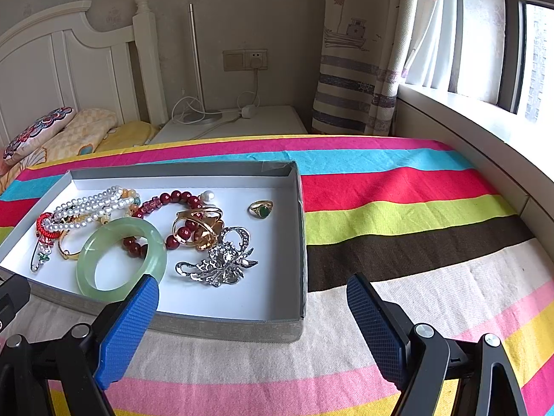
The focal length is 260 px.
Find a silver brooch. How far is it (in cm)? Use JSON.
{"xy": [227, 262], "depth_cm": 18.8}
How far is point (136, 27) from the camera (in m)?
0.778
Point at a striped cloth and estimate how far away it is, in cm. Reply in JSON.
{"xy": [401, 212], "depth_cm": 23.7}
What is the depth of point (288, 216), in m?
0.233
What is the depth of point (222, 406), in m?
0.115
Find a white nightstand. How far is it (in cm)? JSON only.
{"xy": [272, 119], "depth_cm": 90.5}
